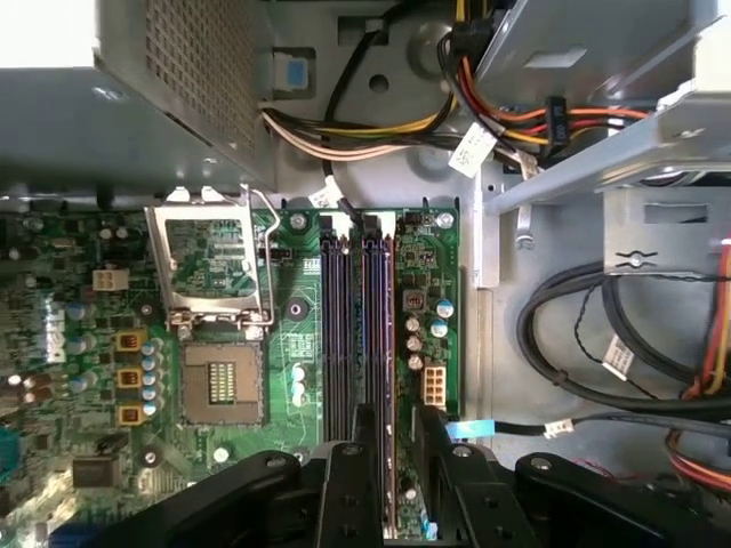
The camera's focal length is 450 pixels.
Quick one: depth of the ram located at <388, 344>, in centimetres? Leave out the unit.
19.9
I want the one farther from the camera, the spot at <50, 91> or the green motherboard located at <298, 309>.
green motherboard located at <298, 309>
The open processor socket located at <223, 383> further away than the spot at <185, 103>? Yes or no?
Yes
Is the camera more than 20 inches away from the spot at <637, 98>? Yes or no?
No
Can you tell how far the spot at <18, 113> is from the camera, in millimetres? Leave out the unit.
104
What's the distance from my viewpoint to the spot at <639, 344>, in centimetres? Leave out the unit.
20.4
